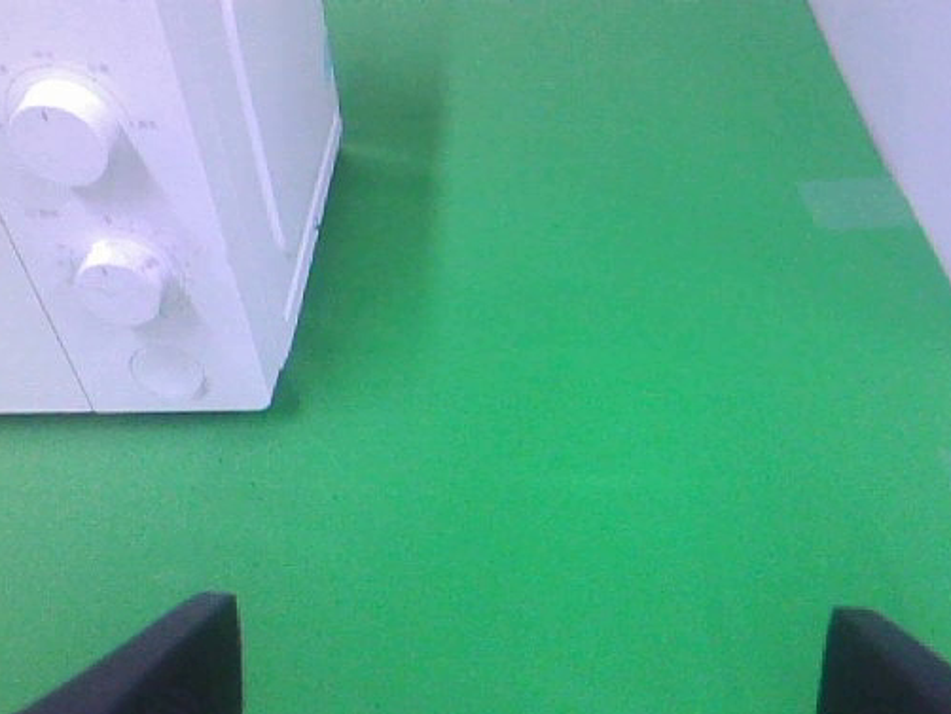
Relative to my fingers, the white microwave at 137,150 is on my left.
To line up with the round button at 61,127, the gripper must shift left.
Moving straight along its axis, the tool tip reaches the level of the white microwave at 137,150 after 30.3 centimetres.
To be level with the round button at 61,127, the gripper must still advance 27.9 centimetres.
